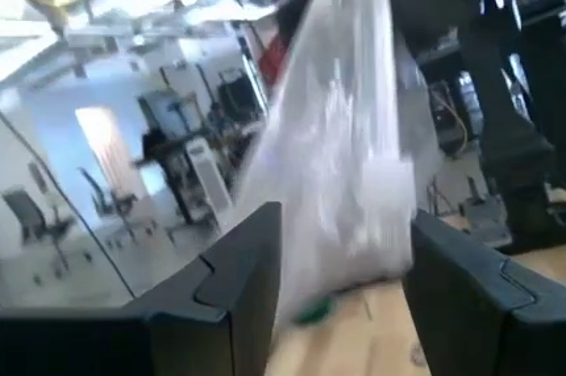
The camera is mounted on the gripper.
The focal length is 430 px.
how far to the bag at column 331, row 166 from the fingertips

0.6 inches

